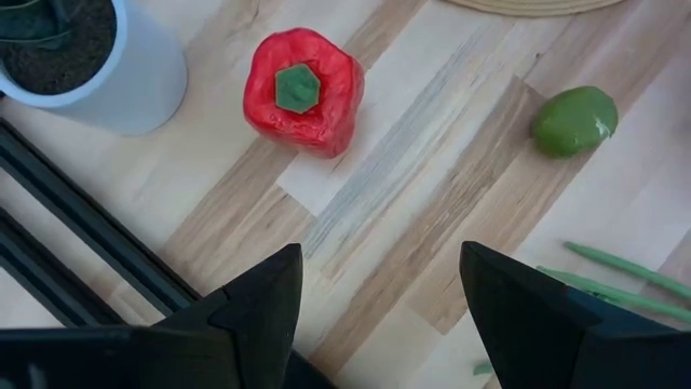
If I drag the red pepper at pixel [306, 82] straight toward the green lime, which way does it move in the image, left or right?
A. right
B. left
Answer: A
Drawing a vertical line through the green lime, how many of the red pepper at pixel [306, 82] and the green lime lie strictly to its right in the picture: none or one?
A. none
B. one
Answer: A
